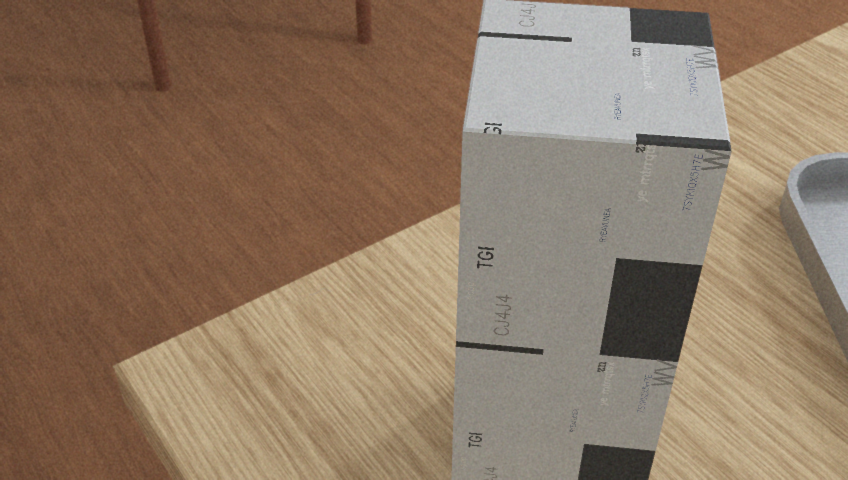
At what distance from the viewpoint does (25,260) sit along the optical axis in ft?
4.795

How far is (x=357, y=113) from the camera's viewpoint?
173.1 cm

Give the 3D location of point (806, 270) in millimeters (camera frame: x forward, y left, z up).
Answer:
(503, -188, -15)

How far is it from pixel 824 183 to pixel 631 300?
291 millimetres

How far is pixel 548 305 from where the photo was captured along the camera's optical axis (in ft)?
1.032

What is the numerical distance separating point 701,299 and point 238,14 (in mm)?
1633

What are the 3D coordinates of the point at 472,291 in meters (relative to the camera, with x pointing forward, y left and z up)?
(0.315, -0.015, -0.016)

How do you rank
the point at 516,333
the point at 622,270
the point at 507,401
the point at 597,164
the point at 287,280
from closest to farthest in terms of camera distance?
the point at 597,164 < the point at 622,270 < the point at 516,333 < the point at 507,401 < the point at 287,280

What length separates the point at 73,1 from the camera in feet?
6.605

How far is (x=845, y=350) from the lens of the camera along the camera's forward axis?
463 millimetres

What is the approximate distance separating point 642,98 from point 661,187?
0.086 ft

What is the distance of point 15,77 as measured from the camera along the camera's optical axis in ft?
5.946

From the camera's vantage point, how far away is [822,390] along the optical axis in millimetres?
449

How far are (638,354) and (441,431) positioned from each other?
132mm

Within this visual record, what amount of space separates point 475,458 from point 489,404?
0.032 metres

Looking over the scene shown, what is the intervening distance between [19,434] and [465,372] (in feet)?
3.423

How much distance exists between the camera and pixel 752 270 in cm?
50.6

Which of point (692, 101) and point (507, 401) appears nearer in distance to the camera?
point (692, 101)

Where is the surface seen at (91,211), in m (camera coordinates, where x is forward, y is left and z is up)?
(1.542, 0.502, 0.043)

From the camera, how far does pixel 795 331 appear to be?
1.559ft

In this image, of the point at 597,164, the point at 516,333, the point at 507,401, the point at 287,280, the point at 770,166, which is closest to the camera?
the point at 597,164

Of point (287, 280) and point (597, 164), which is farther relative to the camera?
point (287, 280)
